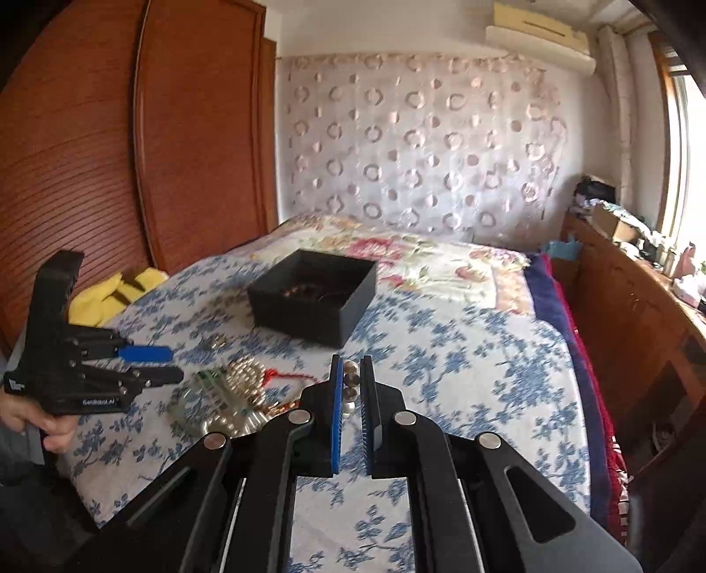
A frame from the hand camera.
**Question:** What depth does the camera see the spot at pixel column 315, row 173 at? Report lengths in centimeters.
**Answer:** 217.3 centimeters

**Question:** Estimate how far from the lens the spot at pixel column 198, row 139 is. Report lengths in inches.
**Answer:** 34.4 inches

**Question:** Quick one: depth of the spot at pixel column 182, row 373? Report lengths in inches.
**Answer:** 8.2 inches

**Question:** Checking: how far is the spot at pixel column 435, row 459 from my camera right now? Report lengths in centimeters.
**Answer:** 6.1 centimeters

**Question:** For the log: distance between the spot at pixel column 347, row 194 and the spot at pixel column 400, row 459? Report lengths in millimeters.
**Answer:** 2298 millimeters

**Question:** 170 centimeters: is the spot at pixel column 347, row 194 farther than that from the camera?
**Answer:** yes

